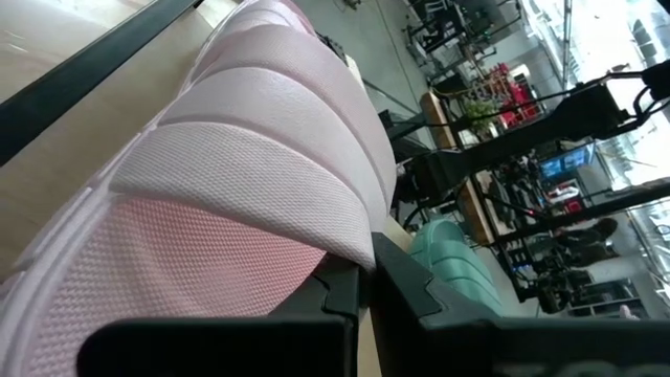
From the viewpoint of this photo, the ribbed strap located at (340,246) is 3.3 in away.
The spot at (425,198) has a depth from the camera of 24.2 in.
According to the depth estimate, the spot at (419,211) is 24.6 in from the camera.
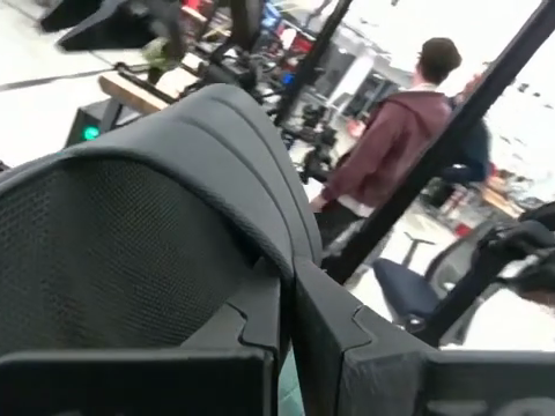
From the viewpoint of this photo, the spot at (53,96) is 124.8 in away.
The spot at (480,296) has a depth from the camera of 27.7 in.
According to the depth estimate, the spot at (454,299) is 28.9 in from the camera.
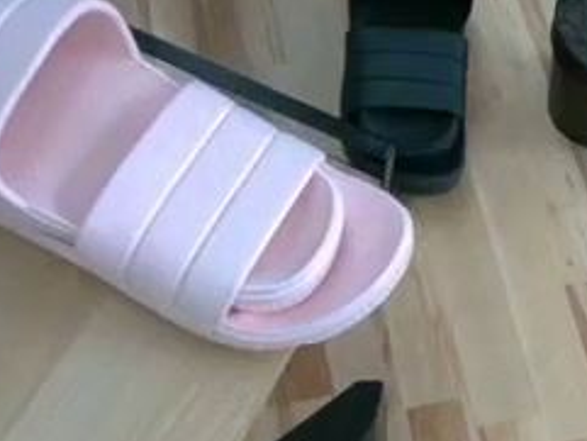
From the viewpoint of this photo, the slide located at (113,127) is 14.9 in away.
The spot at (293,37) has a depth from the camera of 26.6 in.
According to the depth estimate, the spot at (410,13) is 23.5 in from the camera.
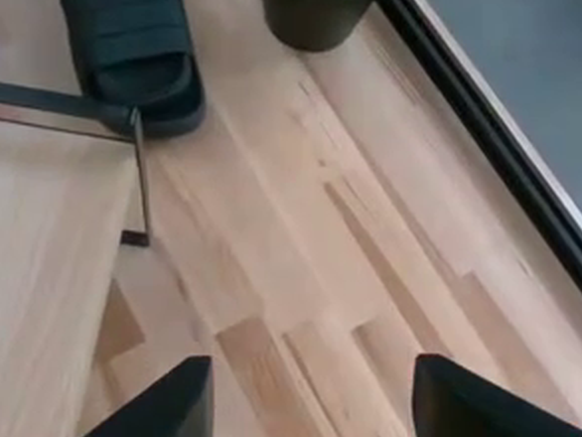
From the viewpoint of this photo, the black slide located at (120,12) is 19.6 in away.
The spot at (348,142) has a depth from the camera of 21.6 in.
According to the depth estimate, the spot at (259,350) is 18.4 in from the camera.
